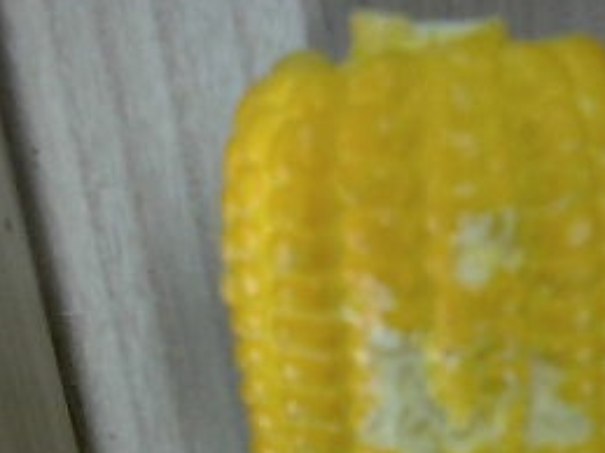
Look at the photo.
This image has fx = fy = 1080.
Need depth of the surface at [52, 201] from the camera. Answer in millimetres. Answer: 187 millimeters.
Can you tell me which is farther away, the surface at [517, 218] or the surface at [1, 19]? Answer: The surface at [1, 19].
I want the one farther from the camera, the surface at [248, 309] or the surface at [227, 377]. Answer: The surface at [227, 377].
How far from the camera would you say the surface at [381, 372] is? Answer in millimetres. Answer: 116 millimeters.
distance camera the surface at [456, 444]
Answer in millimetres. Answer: 116 millimeters.
